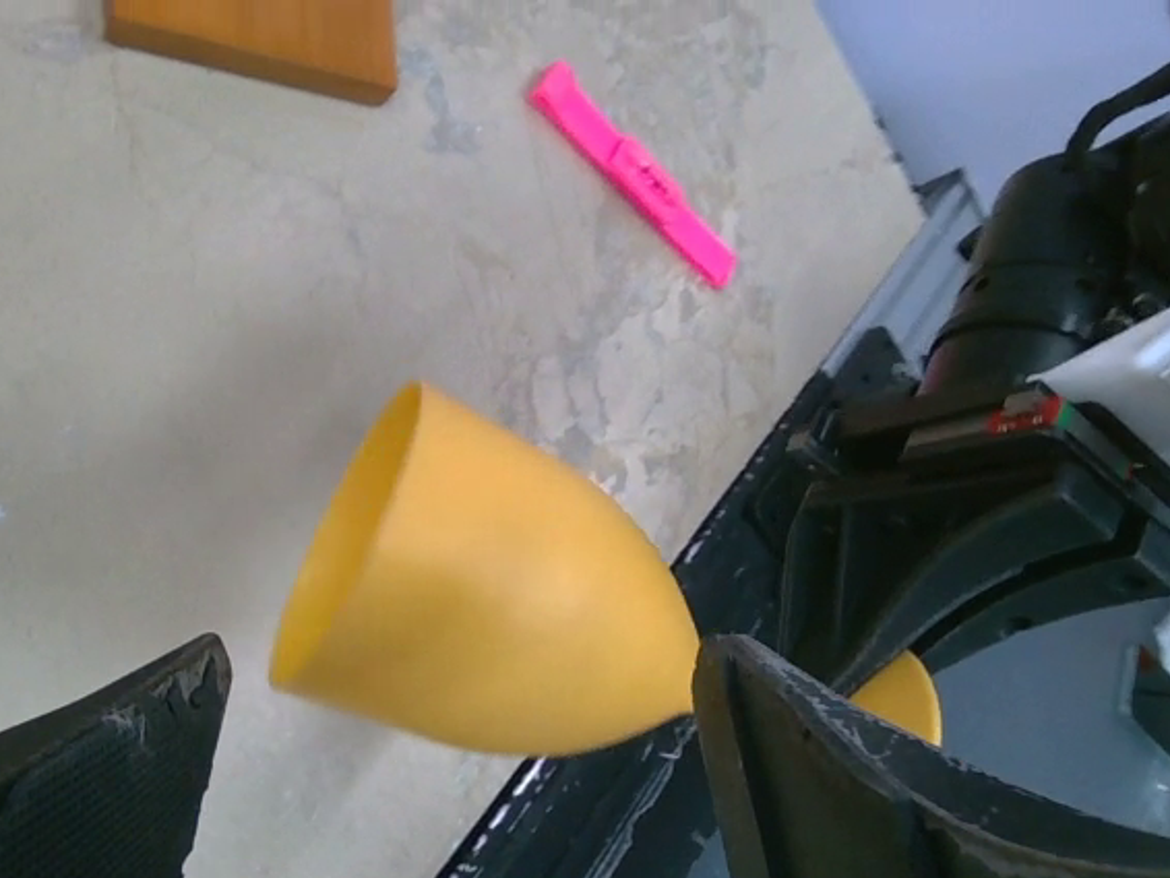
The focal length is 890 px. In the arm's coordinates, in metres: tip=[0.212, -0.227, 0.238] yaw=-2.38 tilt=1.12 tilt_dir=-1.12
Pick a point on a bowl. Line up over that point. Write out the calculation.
Bowl: pixel (484, 610)
Spot straight below the gripper: (367, 658)
Gap right in the image ≈ 0.021 m
Gap up in the image ≈ 0.010 m
Image right, in the arm's axes = (cos(yaw), sin(yaw)) = (cos(-2.38), sin(-2.38)) = (-0.724, -0.690)
Image up, in the arm's axes = (-sin(yaw), cos(yaw)) = (0.690, -0.724)
Move = gap right * image right + gap up * image up = 0.021 * (-0.724, -0.690) + 0.010 * (0.690, -0.724) = (-0.008, -0.022) m
New position = tip + move = (0.212, -0.227) + (-0.008, -0.022) = (0.204, -0.249) m
Distance to move = sqrt((-0.008)^2 + (-0.022)^2) = 0.023 m
Lined up before the move (within 0.02 m)? 0.023 >= 0.02, so no
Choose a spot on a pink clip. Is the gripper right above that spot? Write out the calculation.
Pink clip: pixel (633, 170)
Spot straight below the gripper: (367, 658)
Gap right in the image ≈ 0.217 m
Gap up in the image ≈ 0.274 m
Image right, in the arm's axes = (cos(yaw), sin(yaw)) = (cos(-2.38), sin(-2.38)) = (-0.724, -0.690)
Image up, in the arm's axes = (-sin(yaw), cos(yaw)) = (0.690, -0.724)
Move = gap right * image right + gap up * image up = 0.217 * (-0.724, -0.690) + 0.274 * (0.690, -0.724) = (0.032, -0.348) m
New position = tip + move = (0.212, -0.227) + (0.032, -0.348) = (0.244, -0.575) m
Distance to move = sqrt(0.032^2 + (-0.348)^2) = 0.349 m
Lined up (within 0.02 m)? 0.349 >= 0.02, so no
